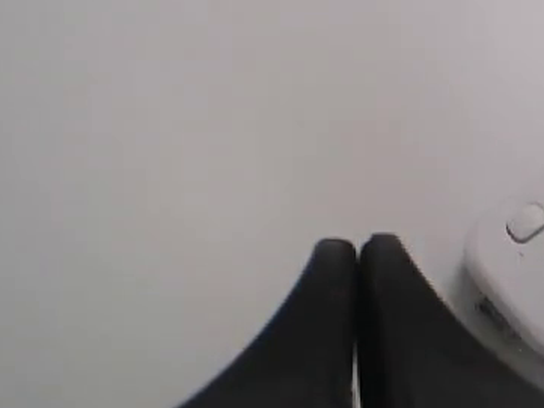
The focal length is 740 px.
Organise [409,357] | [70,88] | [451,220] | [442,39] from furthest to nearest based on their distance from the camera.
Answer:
1. [70,88]
2. [442,39]
3. [451,220]
4. [409,357]

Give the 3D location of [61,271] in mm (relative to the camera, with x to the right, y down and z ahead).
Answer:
(-113, 36, 426)

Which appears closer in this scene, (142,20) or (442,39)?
(442,39)

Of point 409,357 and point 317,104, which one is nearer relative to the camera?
point 409,357

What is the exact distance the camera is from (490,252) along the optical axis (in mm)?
330

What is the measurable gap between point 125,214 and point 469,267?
0.195 meters

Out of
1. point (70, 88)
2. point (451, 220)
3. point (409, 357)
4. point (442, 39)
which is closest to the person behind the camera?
point (409, 357)

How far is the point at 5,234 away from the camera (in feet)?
1.462

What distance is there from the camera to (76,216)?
0.437 m

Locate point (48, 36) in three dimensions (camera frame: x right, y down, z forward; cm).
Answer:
(-14.5, -11.0, 49.7)

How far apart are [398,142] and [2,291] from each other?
230 mm

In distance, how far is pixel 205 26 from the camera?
18.40 inches

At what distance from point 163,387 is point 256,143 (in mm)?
136

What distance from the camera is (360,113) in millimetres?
413

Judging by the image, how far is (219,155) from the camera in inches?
16.83

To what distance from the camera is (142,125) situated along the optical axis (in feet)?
1.477

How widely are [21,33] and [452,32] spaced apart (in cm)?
28.3

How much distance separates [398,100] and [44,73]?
9.03 inches

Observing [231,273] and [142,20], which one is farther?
[142,20]

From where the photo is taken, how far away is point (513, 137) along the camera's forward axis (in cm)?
38.3

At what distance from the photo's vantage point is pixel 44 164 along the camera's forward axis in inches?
18.00

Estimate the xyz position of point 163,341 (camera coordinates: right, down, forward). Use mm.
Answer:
(-54, 68, 395)

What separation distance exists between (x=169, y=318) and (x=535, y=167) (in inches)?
8.04
